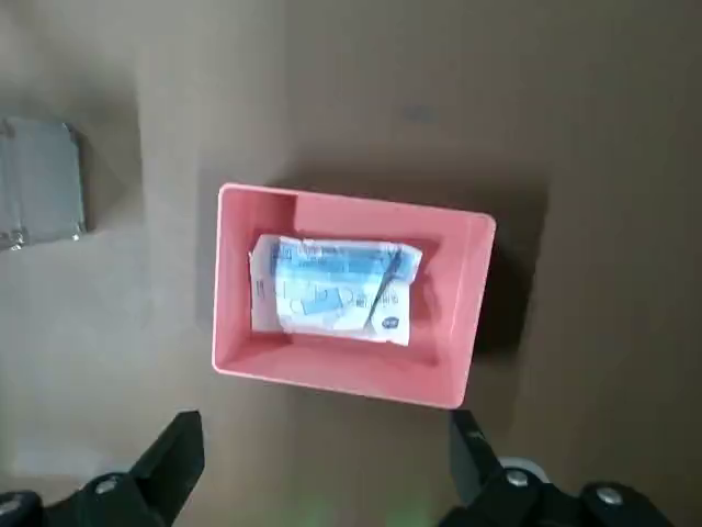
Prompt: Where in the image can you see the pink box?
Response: (351, 379)

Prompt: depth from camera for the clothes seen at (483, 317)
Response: Not found.

